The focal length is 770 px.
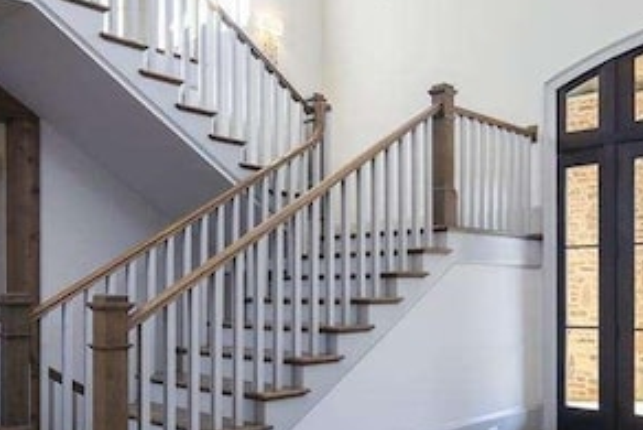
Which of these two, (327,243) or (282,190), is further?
(282,190)

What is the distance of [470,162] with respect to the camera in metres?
5.45

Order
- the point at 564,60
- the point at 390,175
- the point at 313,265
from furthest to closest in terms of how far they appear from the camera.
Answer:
1. the point at 564,60
2. the point at 390,175
3. the point at 313,265

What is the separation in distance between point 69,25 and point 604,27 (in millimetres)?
3766

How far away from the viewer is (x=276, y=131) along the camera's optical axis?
594cm

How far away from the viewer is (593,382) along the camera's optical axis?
18.3 feet

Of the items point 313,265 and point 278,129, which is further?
point 278,129

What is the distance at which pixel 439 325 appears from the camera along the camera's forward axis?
4.99 m

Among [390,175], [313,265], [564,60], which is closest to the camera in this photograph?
[313,265]

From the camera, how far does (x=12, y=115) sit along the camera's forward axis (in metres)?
6.02

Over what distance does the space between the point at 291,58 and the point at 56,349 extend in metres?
3.58

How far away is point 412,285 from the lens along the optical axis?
4832mm

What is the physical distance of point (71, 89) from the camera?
17.7 ft

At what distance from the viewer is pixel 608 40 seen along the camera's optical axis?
5.56 meters

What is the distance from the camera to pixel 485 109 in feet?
21.0

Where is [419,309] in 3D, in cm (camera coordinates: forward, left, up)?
(485, -63, -59)

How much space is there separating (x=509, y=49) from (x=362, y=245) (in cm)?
257

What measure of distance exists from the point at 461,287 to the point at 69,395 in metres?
2.51

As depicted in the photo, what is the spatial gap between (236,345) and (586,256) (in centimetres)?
302

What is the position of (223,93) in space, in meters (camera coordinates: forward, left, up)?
(5.59, 0.70, 0.88)

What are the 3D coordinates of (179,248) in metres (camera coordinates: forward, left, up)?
(6.36, 1.14, -0.26)

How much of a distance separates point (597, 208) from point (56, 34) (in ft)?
12.9

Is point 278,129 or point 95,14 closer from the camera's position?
point 95,14
